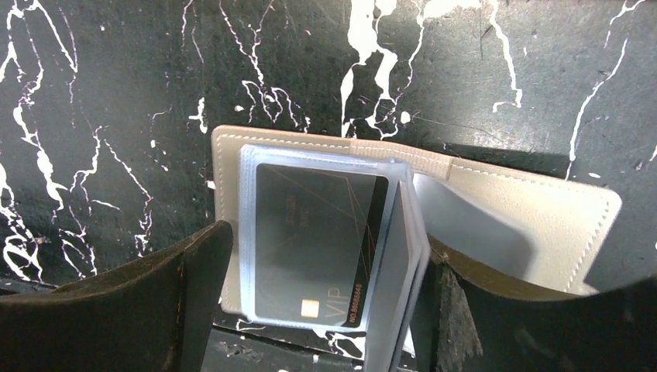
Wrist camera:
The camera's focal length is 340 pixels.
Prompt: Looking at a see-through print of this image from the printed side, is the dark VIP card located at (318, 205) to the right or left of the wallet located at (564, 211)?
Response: left

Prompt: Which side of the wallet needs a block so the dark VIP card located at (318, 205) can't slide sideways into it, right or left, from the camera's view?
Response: left

